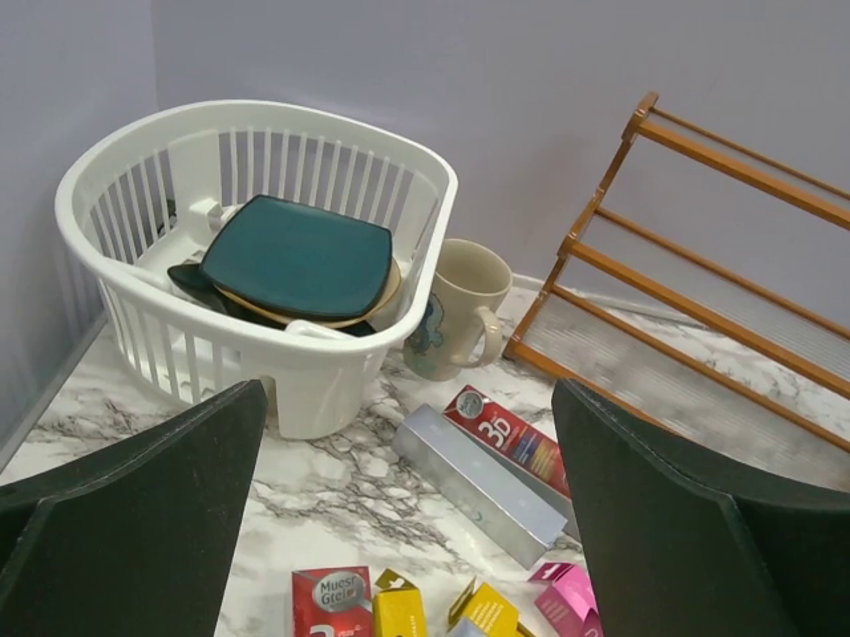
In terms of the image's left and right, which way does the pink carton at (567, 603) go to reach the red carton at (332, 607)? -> Left
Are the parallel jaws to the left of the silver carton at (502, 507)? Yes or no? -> Yes
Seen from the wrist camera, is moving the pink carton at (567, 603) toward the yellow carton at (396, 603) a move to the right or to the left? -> Left
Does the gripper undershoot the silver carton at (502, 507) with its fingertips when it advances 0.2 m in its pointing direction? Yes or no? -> No
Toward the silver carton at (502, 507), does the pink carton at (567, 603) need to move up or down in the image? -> Up
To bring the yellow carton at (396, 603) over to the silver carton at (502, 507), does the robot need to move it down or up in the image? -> Up
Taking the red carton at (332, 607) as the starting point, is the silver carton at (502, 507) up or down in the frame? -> Up
